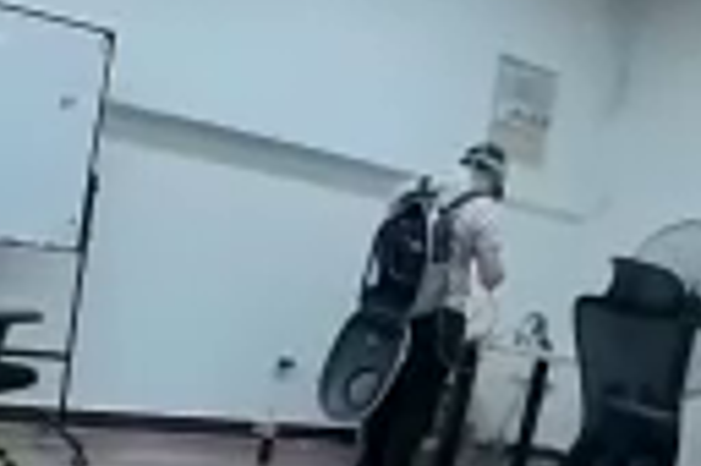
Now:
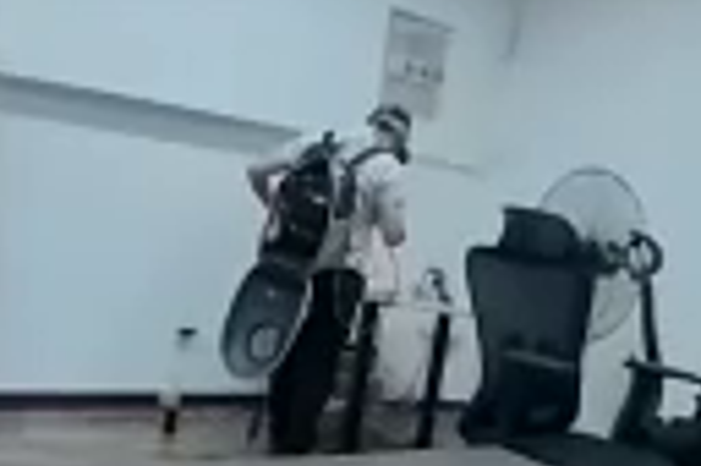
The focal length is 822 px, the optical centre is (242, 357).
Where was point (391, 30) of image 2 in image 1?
[500, 75]
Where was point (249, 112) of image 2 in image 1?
[359, 152]
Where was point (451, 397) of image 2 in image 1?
[546, 443]
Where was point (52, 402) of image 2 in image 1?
[154, 425]
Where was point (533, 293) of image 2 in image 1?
[637, 343]
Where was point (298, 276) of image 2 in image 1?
[395, 322]
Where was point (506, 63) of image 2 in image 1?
[613, 112]
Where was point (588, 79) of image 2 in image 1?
[695, 132]
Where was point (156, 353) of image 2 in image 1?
[255, 383]
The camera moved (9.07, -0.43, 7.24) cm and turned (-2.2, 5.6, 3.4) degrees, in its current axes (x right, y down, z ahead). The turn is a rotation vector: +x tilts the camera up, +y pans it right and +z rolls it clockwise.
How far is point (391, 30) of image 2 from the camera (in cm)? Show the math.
Same point in image 1: (500, 75)
Lens distortion: too large to triangulate
Depth by eye ≈ 412.5 cm
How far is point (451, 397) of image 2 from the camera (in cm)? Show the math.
Same point in image 1: (546, 443)
Lens distortion: too large to triangulate
Depth by eye ≈ 443.3 cm
